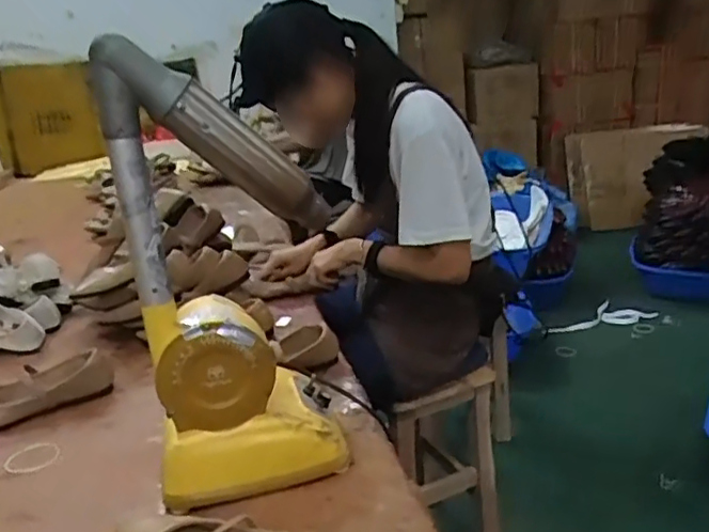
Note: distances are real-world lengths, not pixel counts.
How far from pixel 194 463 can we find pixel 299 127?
83.0 centimetres

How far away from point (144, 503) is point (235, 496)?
105mm

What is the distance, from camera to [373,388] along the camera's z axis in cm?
129.0

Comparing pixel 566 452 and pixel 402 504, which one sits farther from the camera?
pixel 566 452

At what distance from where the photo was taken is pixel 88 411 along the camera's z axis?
38.10 inches

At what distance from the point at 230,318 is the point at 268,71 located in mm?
699

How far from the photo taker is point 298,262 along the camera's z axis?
1326 mm

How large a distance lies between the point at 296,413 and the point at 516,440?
1216mm

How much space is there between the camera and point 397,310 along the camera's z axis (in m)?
1.239

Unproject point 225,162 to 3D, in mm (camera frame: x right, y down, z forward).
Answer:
(-132, -106, 676)

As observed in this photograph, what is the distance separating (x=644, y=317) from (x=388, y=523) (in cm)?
213.0

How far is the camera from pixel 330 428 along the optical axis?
2.499 feet

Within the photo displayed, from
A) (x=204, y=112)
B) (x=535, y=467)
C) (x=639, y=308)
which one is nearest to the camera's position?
(x=204, y=112)

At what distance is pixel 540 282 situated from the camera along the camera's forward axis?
8.181 ft

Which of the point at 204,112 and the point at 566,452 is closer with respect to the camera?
the point at 204,112

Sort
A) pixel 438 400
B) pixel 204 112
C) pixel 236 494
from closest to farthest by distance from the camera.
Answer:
pixel 204 112, pixel 236 494, pixel 438 400

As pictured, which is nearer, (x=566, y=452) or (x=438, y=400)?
(x=438, y=400)

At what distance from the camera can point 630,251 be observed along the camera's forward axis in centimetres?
273.4

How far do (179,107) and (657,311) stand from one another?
2.357 metres

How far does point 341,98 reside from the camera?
3.863 feet

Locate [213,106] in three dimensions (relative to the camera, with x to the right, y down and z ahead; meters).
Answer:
(-0.140, -0.158, 0.650)

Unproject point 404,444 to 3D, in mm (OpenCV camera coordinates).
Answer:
(96, 346, 1271)

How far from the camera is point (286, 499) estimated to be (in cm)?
72.1
